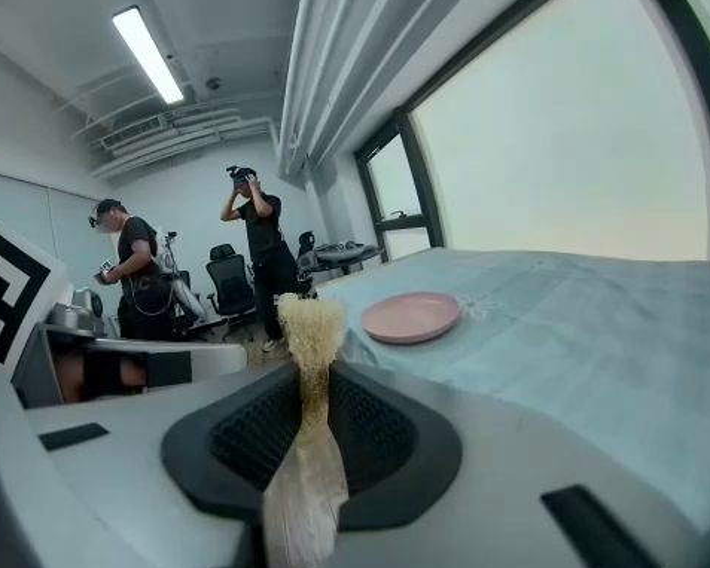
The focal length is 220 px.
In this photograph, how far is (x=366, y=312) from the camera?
0.650 metres

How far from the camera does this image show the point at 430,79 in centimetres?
108.6

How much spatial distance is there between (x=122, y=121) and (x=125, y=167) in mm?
646

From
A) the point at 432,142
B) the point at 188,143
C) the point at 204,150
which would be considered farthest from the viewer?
the point at 204,150

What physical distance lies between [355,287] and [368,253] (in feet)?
3.432

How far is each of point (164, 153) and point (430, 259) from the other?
10.616 ft

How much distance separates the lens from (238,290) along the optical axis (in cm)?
268.0

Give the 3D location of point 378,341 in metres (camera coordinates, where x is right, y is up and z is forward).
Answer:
(0.058, -0.136, 0.542)

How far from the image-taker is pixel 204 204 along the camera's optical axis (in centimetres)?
256.6

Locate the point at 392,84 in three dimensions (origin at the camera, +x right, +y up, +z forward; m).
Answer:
(0.278, 1.187, 1.055)

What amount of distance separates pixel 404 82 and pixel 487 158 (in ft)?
2.255

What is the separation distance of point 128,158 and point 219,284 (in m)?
2.056

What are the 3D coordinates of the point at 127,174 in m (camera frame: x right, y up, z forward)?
(-3.286, 1.511, 2.000)

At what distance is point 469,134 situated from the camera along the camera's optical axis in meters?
1.131

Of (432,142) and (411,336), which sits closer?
(411,336)

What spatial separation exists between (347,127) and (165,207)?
8.932 feet

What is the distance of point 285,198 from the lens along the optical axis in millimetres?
2960

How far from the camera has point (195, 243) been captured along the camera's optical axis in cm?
261.1

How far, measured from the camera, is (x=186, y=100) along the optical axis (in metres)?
1.728

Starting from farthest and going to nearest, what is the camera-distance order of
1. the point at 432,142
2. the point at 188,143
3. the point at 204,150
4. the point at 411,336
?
the point at 204,150
the point at 188,143
the point at 432,142
the point at 411,336

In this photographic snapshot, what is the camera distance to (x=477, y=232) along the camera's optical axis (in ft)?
4.647

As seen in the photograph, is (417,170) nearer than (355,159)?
Yes
